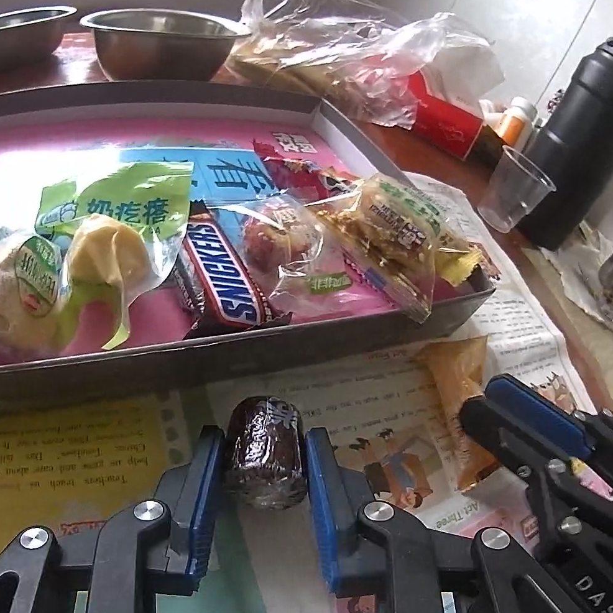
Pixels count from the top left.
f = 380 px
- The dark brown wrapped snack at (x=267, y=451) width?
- Approximately 2.3 centimetres
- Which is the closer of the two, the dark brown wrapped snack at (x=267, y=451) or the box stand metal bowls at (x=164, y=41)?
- The dark brown wrapped snack
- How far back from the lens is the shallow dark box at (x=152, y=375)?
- Approximately 12.1 centimetres
